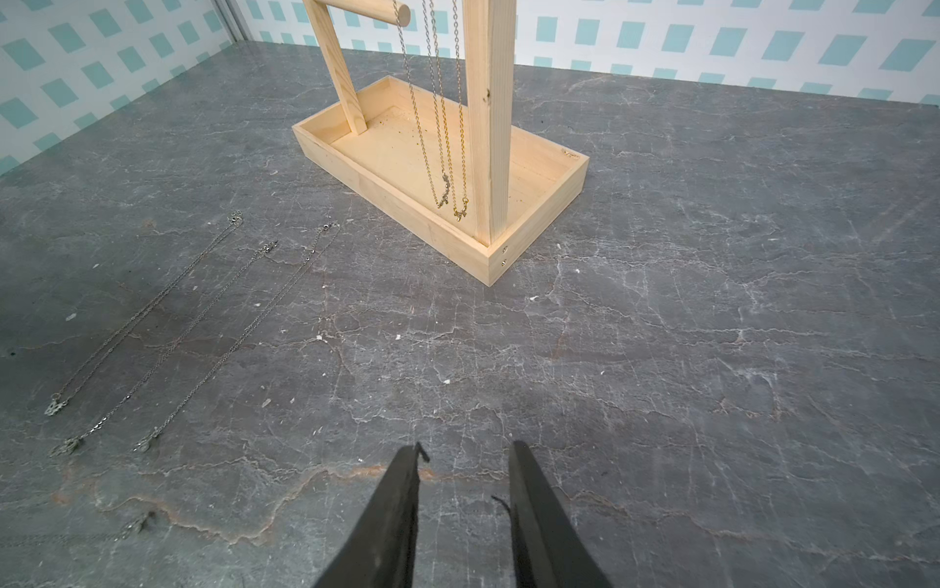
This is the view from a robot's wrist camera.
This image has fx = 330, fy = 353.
Before grasping the jewelry display stand at x=396, y=203, does the gripper need to go left?
Yes.
How much higher or lower than the tool line is the jewelry display stand at x=396, y=203, as seen by the wrist camera?
Up: 1.1 cm.
How much more must the gripper move forward for its fingers to be level with the jewelry display stand at x=396, y=203?
25.5 cm.
